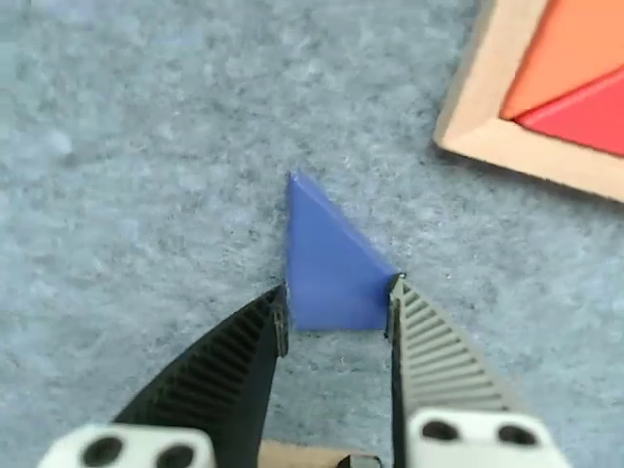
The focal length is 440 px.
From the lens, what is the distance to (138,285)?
133 millimetres

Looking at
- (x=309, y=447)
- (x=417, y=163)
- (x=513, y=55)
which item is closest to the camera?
(x=513, y=55)

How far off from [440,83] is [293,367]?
9.8 centimetres

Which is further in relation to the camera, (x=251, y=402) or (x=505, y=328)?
(x=505, y=328)

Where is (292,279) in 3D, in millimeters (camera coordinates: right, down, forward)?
(-5, 13, 124)

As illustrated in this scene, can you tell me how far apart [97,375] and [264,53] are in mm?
120

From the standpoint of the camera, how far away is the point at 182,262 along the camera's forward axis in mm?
129

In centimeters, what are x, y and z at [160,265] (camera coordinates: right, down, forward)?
(-4.4, 0.9, 12.9)

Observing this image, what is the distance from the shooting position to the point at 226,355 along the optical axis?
9.9 cm

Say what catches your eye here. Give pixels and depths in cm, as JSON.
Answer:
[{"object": "blue triangle", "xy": [328, 257], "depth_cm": 12.0}, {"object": "wooden tray", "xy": [477, 98], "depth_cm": 9.7}]

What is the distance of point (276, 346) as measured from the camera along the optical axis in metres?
0.120

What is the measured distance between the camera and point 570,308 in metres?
0.134

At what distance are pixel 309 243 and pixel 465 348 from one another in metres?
0.047

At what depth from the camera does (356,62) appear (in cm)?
10.2

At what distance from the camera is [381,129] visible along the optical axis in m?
0.110

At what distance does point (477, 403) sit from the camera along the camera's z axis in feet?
0.264

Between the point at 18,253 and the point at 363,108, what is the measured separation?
0.106 m

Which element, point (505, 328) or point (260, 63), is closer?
point (260, 63)
